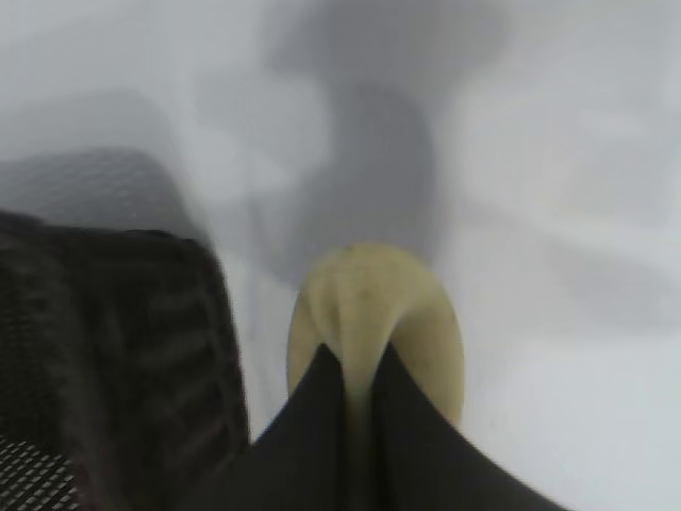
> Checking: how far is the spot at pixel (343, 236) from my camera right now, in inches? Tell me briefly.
8.7 inches or so.
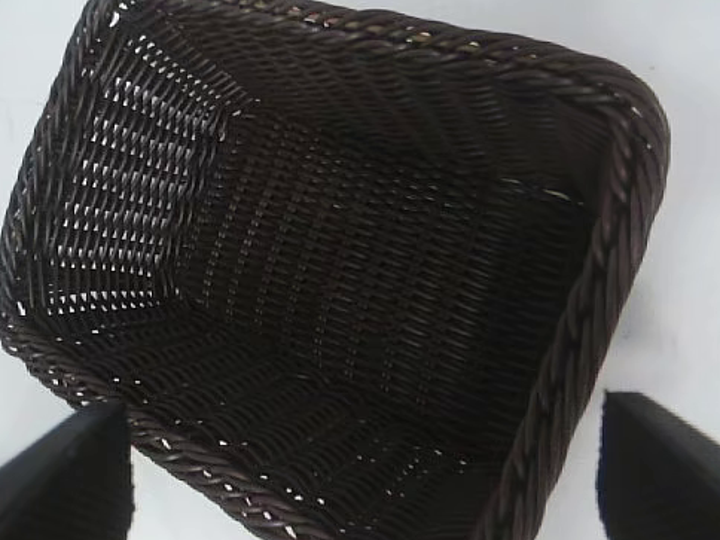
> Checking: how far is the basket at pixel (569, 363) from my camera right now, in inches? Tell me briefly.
8.5 inches or so.
